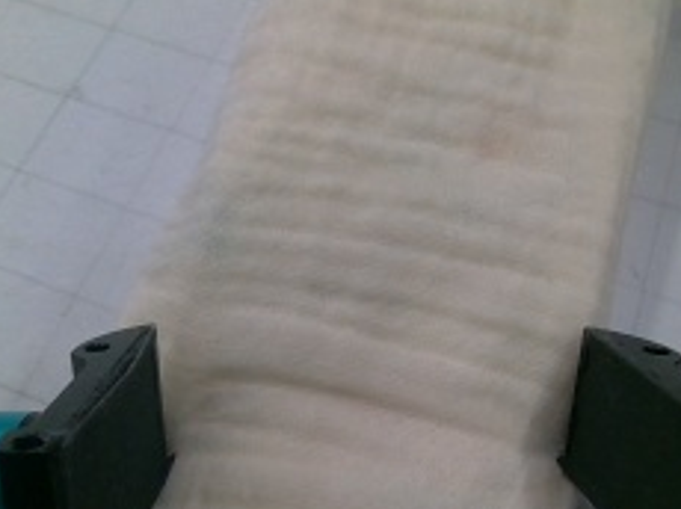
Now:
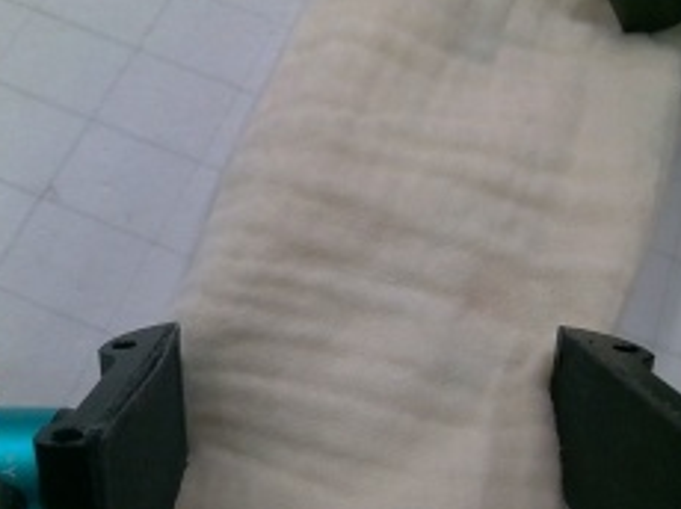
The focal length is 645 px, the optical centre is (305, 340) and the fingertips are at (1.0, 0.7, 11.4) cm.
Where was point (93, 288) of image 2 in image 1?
[114, 171]
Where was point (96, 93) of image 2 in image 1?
[115, 6]
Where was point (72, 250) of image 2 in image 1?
[97, 139]
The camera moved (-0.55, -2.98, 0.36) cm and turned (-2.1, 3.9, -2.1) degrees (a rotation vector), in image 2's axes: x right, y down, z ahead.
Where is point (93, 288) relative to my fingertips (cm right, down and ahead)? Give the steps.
Same point in image 1: (114, 171)
Lens distortion: small
With the camera's turn undone = (114, 171) rotated by (2.1, -3.9, 2.1) degrees = (70, 133)
Parallax in y = 133 - 288 = -155 px
Pixels from centre = 133 - 340 = -207 px
Depth = (focal length * move down - pixels from centre * move ahead) / parallax = (645 * (-2.98) - (-207) * 0.36) / (-155) = (-1922.1 - (-74.52)) / (-155) = -1847.58 / (-155) = 11.9 cm
Right of the camera = (x - centre x) * depth / focal length = (93 - 305) * 11.9 / 645 = -3.9 cm
Down from the camera = (y - centre y) * depth / focal length = (288 - 340) * 11.9 / 645 = -1.0 cm
From the fingertips = (right, down, depth) - fingertips = (-3.9, -1.0, 11.9) - (1.0, 0.7, 11.4) = (-4.9, -1.7, 0.5) cm
Between the fingers? maybe
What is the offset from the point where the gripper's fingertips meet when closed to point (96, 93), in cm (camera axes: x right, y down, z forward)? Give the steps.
Same point in image 1: (115, 6)
Lens distortion: small
With the camera's turn undone = (115, 6) rotated by (2.1, -3.9, 2.1) degrees = (75, -40)
Parallax in y = -40 - 93 = -133 px
Pixels from centre = -40 - 340 = -380 px
Depth = (focal length * move down - pixels from centre * move ahead) / parallax = (645 * (-2.98) - (-380) * 0.36) / (-133) = (-1922.1 - (-136.8)) / (-133) = -1785.3 / (-133) = 13.4 cm
Right of the camera = (x - centre x) * depth / focal length = (96 - 305) * 13.4 / 645 = -4.3 cm
Down from the camera = (y - centre y) * depth / focal length = (93 - 340) * 13.4 / 645 = -5.1 cm
From the fingertips = (right, down, depth) - fingertips = (-4.3, -5.1, 13.4) - (1.0, 0.7, 11.4) = (-5.3, -5.8, 2.0) cm
Between the fingers? no
